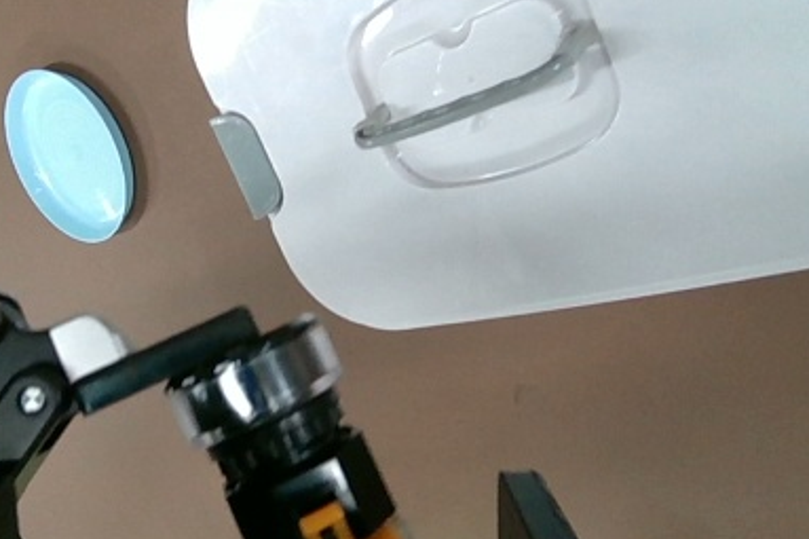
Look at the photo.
Relative to the hand, does the switch fall on the left or right?
Answer: right
Tell me the distance from the viewpoint to the switch. (in inches) Round it. Leave out the unit.
Answer: 6
